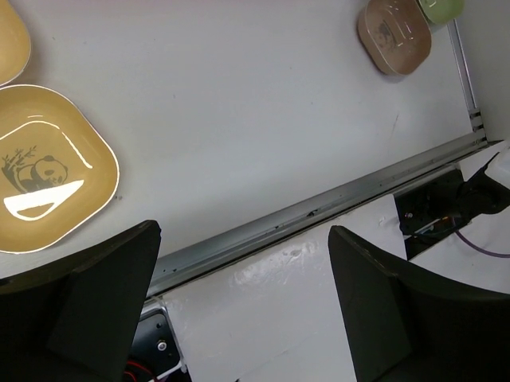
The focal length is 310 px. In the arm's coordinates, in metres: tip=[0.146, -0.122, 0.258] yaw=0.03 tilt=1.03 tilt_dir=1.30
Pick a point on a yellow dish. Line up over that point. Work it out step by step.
Yellow dish: at (59, 177)
Going straight down, the gripper lands at: (158, 222)
Gap right in the picture ≈ -0.105 m
Gap up in the picture ≈ 0.048 m
Picture right, in the arm's axes = (cos(yaw), sin(yaw)) = (cos(0.03), sin(0.03)) = (1.000, 0.030)
Picture up, in the arm's axes = (-sin(yaw), cos(yaw)) = (-0.030, 1.000)
Move = gap right × picture right + gap up × picture up = -0.105 × (1.000, 0.030) + 0.048 × (-0.030, 1.000) = (-0.106, 0.045) m
Target = tip + move = (0.146, -0.122) + (-0.106, 0.045) = (0.040, -0.077) m
Distance to move = √((-0.106)² + 0.045²) = 0.115 m
Already lined up (within 0.02 m)? 0.115 ≥ 0.02, so no
